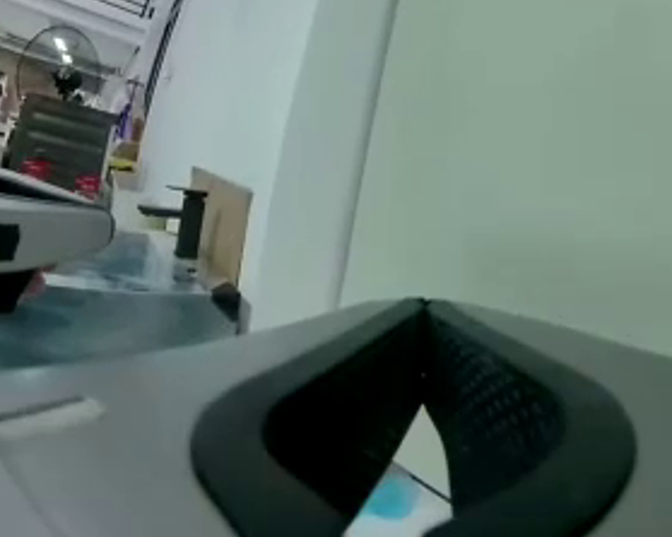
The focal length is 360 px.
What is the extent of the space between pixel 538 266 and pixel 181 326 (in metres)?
0.643

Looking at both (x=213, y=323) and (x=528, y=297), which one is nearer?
(x=528, y=297)

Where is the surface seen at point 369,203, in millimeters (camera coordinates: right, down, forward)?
(72, -141, 807)

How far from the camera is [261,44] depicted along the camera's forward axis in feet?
2.954

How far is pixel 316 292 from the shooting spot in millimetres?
879

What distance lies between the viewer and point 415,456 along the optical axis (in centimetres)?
74.6

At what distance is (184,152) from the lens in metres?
1.437

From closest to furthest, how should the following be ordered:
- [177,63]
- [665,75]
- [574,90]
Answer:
[665,75] → [574,90] → [177,63]

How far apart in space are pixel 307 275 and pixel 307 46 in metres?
0.502

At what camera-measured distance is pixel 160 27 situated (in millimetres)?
4831

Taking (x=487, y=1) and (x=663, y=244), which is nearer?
(x=663, y=244)

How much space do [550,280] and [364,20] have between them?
69.8 centimetres

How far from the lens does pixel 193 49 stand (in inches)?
63.71

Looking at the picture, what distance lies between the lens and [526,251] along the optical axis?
51.9 centimetres

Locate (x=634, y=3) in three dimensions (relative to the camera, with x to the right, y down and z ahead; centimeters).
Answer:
(43.0, -35.4, 30.9)

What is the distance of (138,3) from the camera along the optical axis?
16.381ft

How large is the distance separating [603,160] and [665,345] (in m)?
0.268

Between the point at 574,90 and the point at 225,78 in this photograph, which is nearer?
the point at 574,90

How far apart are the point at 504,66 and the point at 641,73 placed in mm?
240

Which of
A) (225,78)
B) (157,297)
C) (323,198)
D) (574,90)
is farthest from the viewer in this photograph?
(225,78)

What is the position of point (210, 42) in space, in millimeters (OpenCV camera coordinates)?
(-593, -914, 1368)

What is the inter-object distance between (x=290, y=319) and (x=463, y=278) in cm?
40.9

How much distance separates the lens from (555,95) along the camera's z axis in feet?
1.456
